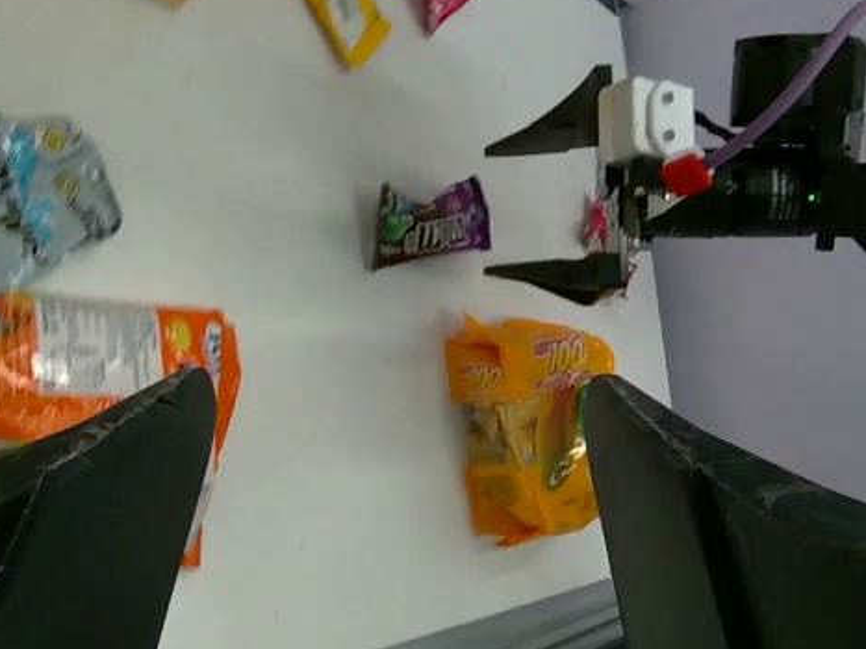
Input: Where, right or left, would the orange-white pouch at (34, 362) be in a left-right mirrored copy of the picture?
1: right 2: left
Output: 1
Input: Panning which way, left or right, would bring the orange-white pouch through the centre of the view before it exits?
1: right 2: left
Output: 2
